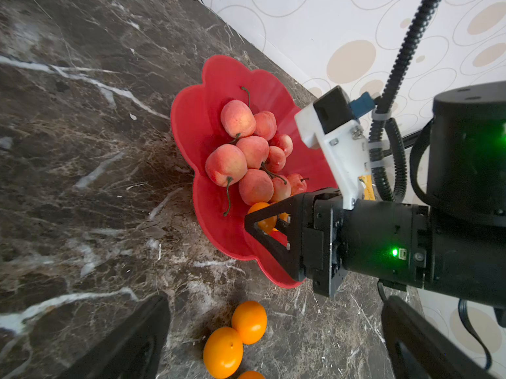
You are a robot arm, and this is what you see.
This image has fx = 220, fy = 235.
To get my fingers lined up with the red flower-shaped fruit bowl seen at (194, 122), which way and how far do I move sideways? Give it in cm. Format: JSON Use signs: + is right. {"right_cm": -7.7}
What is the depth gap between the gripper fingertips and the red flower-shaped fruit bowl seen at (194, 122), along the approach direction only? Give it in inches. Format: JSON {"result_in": 6.0}
